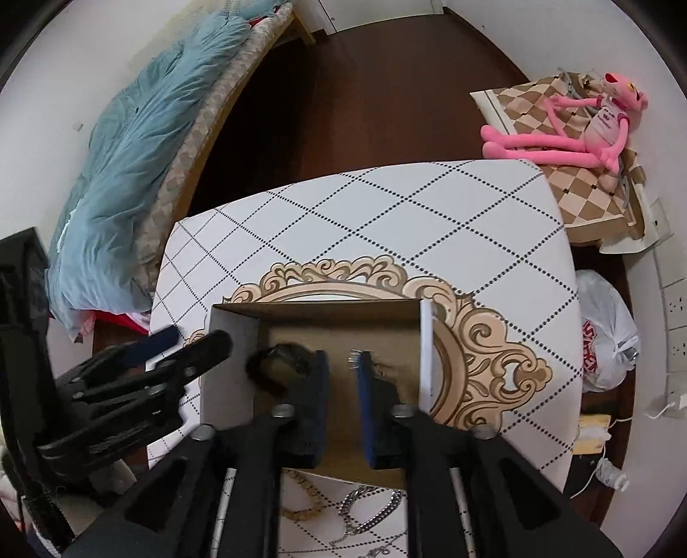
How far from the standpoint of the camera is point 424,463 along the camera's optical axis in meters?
0.058

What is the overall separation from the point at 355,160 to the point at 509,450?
965mm

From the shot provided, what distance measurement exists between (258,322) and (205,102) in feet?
2.477

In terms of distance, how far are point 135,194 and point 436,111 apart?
3.391 feet

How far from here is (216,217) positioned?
14.03 inches

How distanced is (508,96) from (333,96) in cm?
87.2

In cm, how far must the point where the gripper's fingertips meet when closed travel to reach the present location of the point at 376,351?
9.8

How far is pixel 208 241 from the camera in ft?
1.146

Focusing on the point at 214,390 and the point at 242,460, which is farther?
the point at 214,390

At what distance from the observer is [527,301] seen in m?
0.185

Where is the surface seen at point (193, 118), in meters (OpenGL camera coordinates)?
(-0.419, 0.492, -0.545)

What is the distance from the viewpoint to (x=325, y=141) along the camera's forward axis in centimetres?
95.1

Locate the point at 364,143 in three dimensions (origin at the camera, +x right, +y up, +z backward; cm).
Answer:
(8.7, 55.8, -87.9)

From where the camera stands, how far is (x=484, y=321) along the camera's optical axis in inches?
7.75

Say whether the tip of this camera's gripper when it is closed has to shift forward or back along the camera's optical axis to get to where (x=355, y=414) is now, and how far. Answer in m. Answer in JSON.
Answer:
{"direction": "forward", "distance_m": 0.086}

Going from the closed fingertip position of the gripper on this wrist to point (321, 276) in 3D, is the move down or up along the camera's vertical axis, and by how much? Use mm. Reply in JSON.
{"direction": "up", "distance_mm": 52}

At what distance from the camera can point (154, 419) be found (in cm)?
8.7

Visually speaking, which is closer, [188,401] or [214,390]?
[214,390]

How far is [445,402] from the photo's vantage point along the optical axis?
192mm

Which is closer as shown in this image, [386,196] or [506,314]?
[506,314]

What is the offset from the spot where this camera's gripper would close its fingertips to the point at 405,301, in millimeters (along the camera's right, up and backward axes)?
(38, 31, -29)

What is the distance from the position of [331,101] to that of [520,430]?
135.5 cm

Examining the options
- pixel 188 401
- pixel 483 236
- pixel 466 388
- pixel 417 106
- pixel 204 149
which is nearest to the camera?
pixel 466 388

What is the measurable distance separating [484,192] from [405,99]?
975 millimetres

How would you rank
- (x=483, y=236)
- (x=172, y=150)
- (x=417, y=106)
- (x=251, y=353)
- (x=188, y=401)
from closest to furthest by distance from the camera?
(x=483, y=236)
(x=251, y=353)
(x=188, y=401)
(x=172, y=150)
(x=417, y=106)

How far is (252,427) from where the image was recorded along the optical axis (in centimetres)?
7.4

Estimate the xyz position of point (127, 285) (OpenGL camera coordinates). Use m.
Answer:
(-0.415, 0.013, -0.389)
